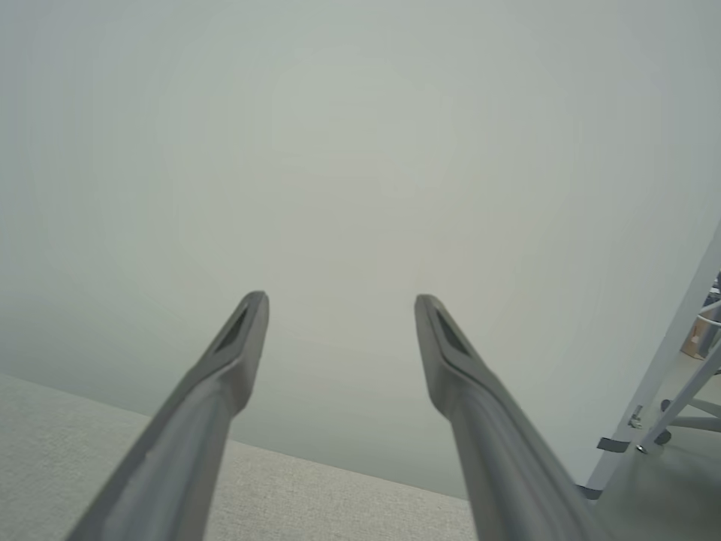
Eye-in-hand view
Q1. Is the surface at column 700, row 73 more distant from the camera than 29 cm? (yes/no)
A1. yes

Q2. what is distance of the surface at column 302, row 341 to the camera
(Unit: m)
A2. roughly 0.573 m

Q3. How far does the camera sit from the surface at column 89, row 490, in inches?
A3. roughly 11.4 in

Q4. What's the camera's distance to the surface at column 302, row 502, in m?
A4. roughly 0.352 m

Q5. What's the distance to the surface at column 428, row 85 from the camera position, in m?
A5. roughly 0.480 m

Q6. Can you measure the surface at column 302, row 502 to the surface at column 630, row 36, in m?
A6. roughly 0.635 m

